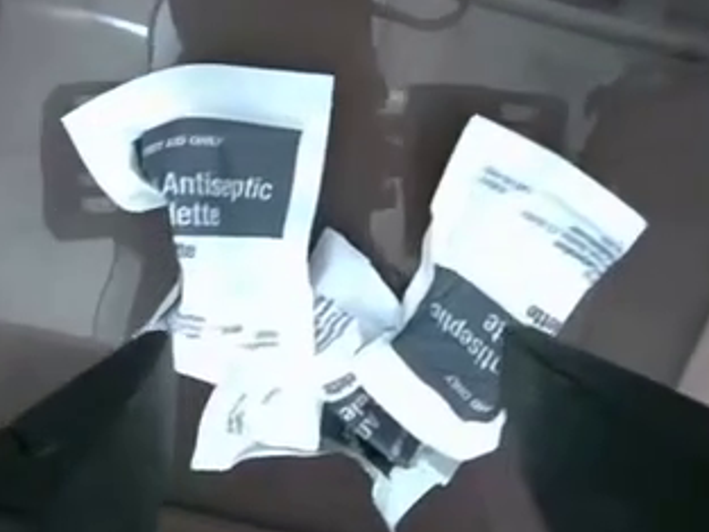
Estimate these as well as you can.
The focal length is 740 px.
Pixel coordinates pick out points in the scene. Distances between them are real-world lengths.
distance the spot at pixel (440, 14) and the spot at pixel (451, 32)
0.4 centimetres
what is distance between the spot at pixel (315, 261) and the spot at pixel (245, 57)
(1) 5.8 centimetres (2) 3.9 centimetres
(2)
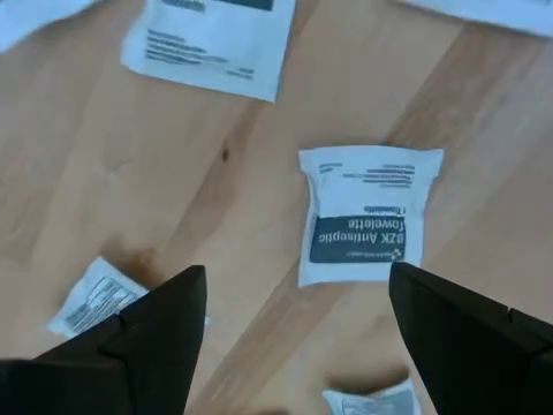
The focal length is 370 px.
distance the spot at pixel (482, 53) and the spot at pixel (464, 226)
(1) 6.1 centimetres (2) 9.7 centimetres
(1)
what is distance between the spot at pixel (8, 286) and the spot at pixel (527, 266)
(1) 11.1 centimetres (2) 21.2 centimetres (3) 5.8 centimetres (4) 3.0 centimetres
(2)
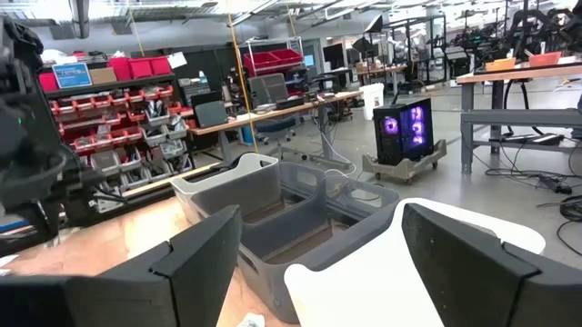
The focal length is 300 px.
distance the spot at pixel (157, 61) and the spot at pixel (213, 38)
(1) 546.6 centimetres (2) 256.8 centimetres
(2)
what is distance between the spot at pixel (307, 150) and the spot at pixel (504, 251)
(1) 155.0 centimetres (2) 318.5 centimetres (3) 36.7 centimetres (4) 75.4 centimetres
(2)
